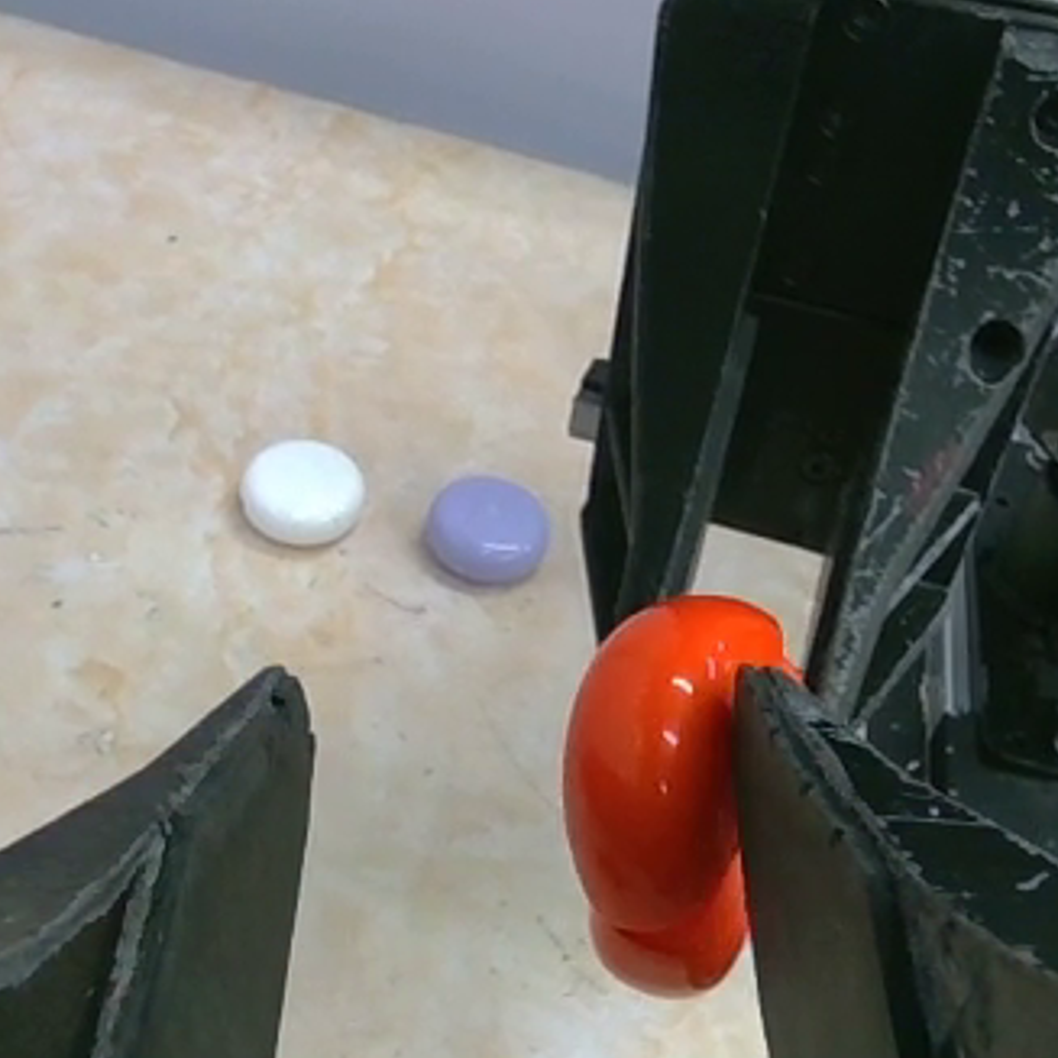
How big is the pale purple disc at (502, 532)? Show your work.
Actual size ≈ 4.9 cm
Edges: (425, 532), (548, 532)
Size in the image = 548 − 425 = 123 px
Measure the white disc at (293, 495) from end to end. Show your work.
Actual size ≈ 4.9 cm
Edges: (237, 495), (363, 495)
Size in the image = 363 − 237 = 126 px
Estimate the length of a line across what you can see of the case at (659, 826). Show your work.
Actual size ≈ 4.9 cm
Edges: (632, 984), (700, 595)
Size in the image = √((700 − 632)² + (984 − 595)²) = 395 px
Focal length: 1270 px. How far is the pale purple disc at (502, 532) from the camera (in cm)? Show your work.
Depth = focal length × actual size ÷ size in the image = 1270 × 4.9 ÷ 123 = 50.6 cm
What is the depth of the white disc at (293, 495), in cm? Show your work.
Depth = focal length × actual size ÷ size in the image = 1270 × 4.9 ÷ 126 = 49.4 cm
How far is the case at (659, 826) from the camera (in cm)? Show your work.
Depth = focal length × actual size ÷ size in the image = 1270 × 4.9 ÷ 395 = 15.8 cm
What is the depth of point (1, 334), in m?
0.554
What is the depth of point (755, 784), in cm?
13.0
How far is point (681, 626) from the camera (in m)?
0.155
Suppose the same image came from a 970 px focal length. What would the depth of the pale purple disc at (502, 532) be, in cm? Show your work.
Depth = focal length × actual size ÷ size in the image = 970 × 4.9 ÷ 123 = 38.6 cm
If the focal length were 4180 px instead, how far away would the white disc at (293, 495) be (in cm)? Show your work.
Depth = focal length × actual size ÷ size in the image = 4180 × 4.9 ÷ 126 = 162.6 cm
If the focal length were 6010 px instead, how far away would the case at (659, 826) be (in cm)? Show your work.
Depth = focal length × actual size ÷ size in the image = 6010 × 4.9 ÷ 395 = 74.6 cm
